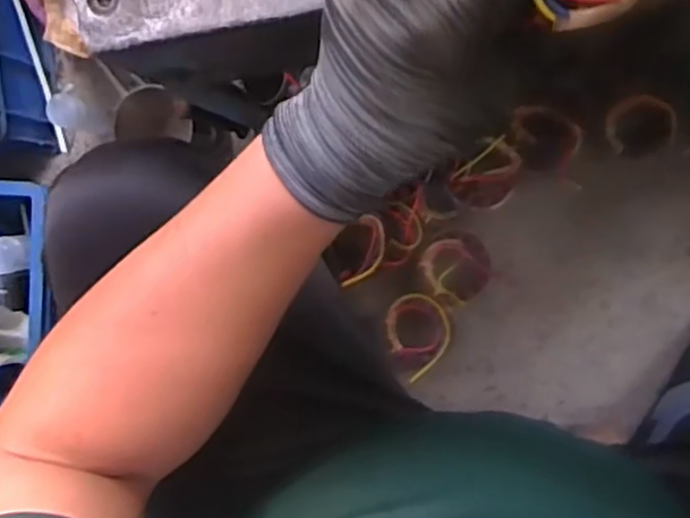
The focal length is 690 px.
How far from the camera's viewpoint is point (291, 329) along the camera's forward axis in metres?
0.499

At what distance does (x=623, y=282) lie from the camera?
82.2 centimetres

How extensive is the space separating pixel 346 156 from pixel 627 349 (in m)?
0.639

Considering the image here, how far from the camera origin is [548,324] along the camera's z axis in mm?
847

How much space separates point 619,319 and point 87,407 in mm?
663

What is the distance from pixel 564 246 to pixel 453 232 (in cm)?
13.6

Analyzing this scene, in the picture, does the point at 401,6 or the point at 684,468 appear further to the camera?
the point at 684,468

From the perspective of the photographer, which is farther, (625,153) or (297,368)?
(625,153)

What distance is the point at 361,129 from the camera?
30.7 cm

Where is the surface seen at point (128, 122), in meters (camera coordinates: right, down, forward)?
(-0.255, -0.161, 0.833)

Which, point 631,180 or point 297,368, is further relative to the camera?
point 631,180

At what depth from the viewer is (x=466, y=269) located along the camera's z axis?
82.4 cm

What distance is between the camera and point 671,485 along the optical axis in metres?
0.436

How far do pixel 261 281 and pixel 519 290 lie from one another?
55.9cm

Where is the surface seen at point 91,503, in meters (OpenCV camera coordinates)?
(-0.128, 0.124, 0.353)

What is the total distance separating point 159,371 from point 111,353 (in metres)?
0.028

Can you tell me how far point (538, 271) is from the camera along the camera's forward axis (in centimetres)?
84.0

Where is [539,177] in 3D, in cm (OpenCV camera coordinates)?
(23.1, -9.6, 81.2)

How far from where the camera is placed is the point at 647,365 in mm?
825

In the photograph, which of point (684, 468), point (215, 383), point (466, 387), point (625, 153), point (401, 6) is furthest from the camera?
point (466, 387)

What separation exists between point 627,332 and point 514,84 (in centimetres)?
61.3

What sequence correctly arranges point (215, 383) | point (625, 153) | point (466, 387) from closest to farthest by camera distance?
point (215, 383), point (625, 153), point (466, 387)

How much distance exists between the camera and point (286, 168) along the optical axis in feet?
1.069
